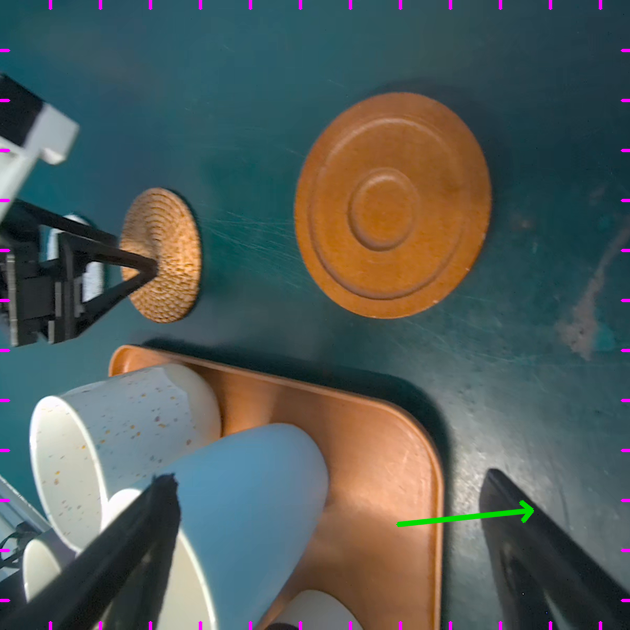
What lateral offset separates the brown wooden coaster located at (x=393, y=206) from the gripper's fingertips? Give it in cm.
4.0 cm to the right
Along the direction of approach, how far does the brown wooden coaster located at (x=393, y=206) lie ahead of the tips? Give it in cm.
Roughly 12.6 cm
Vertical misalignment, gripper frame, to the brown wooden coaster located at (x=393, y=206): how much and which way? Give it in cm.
4.0 cm up
